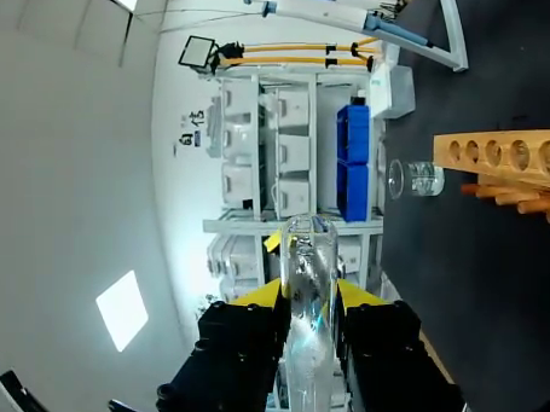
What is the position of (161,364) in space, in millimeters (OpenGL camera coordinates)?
(-1412, -1874, -2385)

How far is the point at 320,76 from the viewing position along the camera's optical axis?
6.632 feet

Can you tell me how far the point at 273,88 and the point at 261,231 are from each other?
1.211m

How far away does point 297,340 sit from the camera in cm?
11.8

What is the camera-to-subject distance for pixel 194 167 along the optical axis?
247.0 centimetres

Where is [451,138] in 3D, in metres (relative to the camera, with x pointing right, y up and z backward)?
(0.170, 0.065, -0.198)

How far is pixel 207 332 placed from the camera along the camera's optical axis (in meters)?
0.093

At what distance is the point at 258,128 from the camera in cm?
178.2

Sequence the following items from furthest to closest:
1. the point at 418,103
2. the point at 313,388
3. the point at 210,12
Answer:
the point at 210,12 > the point at 418,103 > the point at 313,388

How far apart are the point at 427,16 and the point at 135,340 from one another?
2976 mm

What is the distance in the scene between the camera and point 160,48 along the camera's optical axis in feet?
7.359

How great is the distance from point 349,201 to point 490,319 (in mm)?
1591

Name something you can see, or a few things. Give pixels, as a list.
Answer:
- beaker (414, 179)

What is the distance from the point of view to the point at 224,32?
6.986 ft

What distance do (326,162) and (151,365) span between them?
2.902 metres

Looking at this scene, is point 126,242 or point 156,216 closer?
point 126,242

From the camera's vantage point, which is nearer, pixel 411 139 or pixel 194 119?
pixel 411 139

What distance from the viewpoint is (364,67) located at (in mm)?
1578
